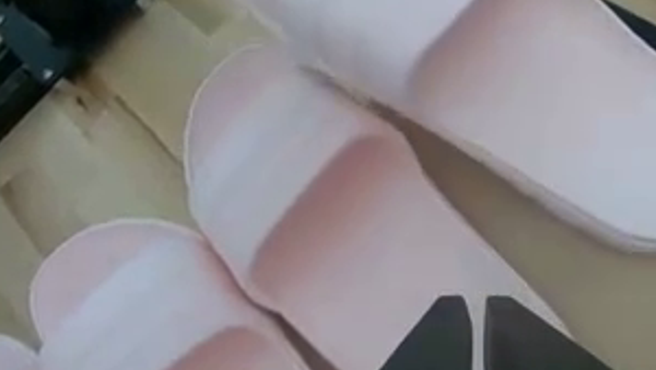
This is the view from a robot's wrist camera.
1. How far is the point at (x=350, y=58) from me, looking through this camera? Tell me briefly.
Approximately 28.6 centimeters.
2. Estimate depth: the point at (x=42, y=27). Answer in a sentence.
It's about 68.5 centimeters away.
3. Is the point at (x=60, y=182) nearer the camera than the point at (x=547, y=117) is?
No
